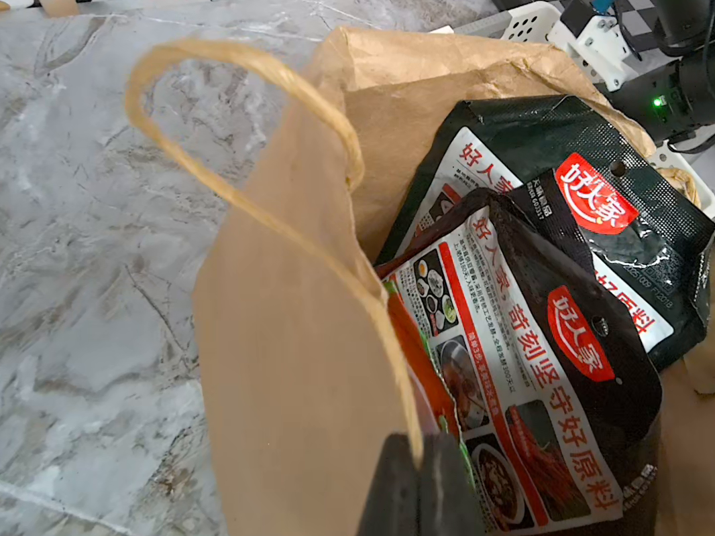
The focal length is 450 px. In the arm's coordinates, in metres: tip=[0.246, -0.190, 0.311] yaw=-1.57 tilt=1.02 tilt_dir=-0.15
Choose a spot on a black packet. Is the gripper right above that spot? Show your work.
Black packet: pixel (532, 131)
Spot straight below the gripper: (334, 479)
Offset right in the picture ≈ 0.079 m
Offset up in the picture ≈ 0.154 m
Picture right, in the arm's axes = (cos(yaw), sin(yaw)) = (cos(-1.57), sin(-1.57)) = (0.001, -1.000)
Picture up, in the arm's axes = (-sin(yaw), cos(yaw)) = (1.000, 0.001)
Move = offset right · picture right + offset up · picture up = 0.079 · (0.001, -1.000) + 0.154 · (1.000, 0.001) = (0.154, -0.079) m
Goal = tip + move = (0.246, -0.190) + (0.154, -0.079) = (0.400, -0.269) m
Distance to move = √(0.154² + (-0.079)²) = 0.173 m
Lined up (within 0.02 m)? 0.173 ≥ 0.02, so no
